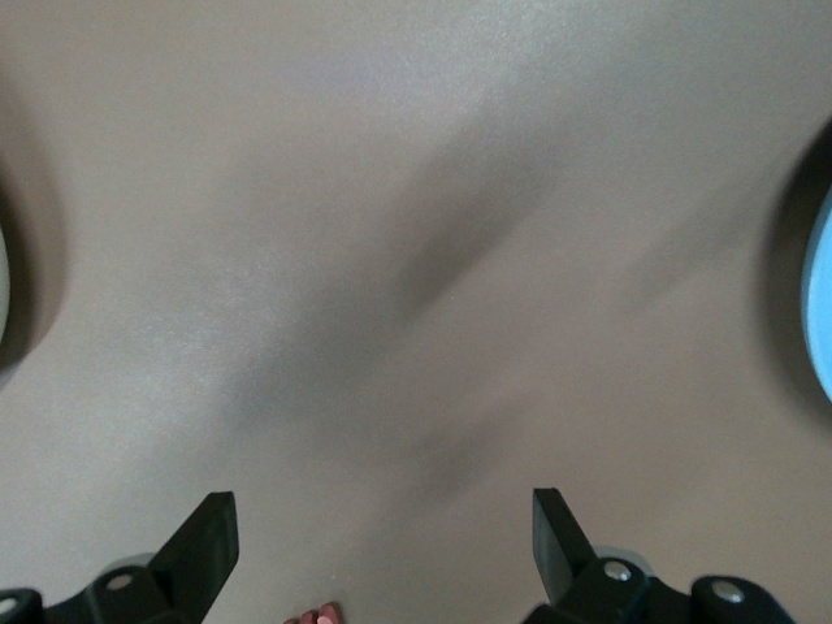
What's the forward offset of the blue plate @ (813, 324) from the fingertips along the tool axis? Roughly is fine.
34 millimeters.
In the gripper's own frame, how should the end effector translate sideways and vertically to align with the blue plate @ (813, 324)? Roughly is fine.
Right: 164 millimeters, up: 52 millimeters.
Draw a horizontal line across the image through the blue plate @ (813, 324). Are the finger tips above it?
No.
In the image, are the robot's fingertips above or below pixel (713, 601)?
Above.
